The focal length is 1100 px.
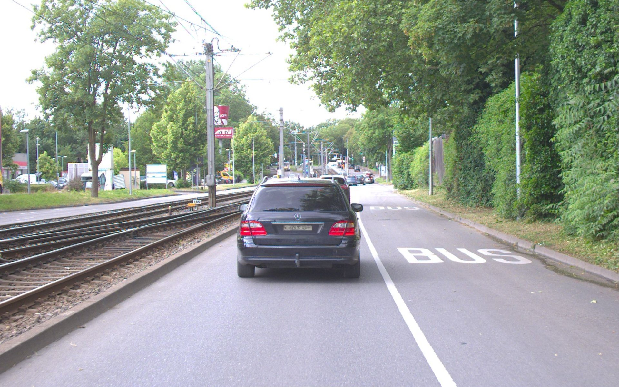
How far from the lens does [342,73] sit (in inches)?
1684

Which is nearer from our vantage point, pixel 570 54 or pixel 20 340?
pixel 20 340

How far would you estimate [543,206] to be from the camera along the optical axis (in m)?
28.6

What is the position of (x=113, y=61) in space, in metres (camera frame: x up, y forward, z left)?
(8.26, 71.92, 12.63)

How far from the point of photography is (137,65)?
252ft

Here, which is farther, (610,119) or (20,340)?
(610,119)

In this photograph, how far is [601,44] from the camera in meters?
18.4

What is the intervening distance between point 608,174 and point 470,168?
26.8 metres

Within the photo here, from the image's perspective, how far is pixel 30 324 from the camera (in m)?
10.8

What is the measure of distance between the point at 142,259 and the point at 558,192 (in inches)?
521

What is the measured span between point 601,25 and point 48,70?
5940 centimetres

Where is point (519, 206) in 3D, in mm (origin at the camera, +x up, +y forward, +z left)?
(-470, 30355, -5833)

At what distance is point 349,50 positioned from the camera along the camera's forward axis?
122 ft

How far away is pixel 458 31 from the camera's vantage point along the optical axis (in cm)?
2216

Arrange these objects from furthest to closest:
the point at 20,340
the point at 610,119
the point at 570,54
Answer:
the point at 570,54, the point at 610,119, the point at 20,340

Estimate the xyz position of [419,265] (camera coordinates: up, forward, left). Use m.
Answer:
(-1.28, 18.63, -1.89)

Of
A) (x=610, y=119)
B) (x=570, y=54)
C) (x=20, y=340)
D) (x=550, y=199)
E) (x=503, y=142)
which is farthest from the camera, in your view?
(x=503, y=142)

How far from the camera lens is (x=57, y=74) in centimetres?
7331

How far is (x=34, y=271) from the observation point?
17622 millimetres

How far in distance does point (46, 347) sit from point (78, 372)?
0.99 m

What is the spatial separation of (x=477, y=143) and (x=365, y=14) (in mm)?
9495

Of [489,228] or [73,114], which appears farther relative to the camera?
[73,114]

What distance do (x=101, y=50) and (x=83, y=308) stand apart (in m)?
61.2
